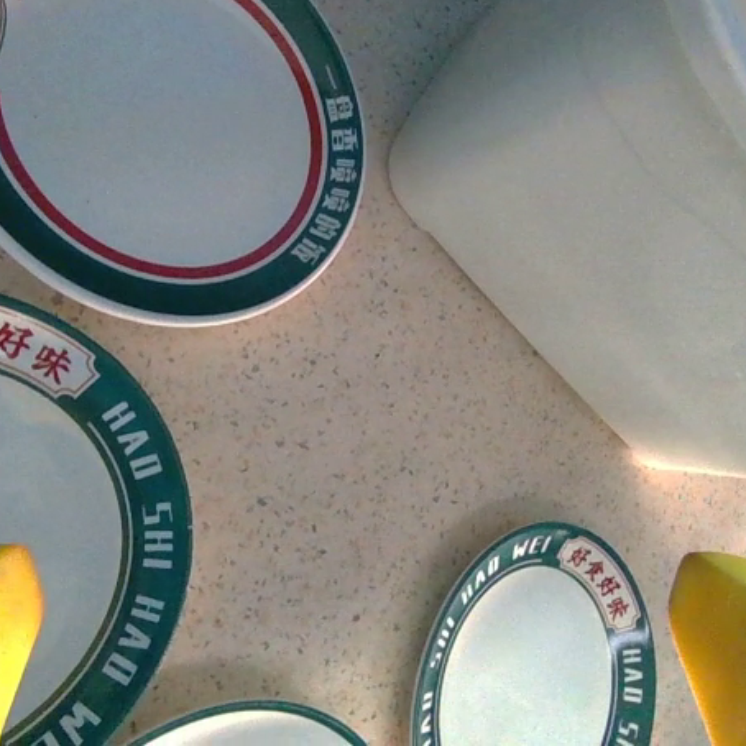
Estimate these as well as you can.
### Quick one: lateral offset from the jaws to the plastic bin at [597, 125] in mm?
About 82 mm to the right, I think.

### Is the tool tip left of the green-rimmed plate at [538, 654]? Reply YES or NO.
YES

### how far forward along the gripper's axis is the plastic bin relative to the finger tips
(Unit: mm)
161 mm forward.

### Teleop check — nudging the hand 100 mm forward, would it still be short of the green-rimmed plate at [538, 654]? Reply YES or NO.
YES

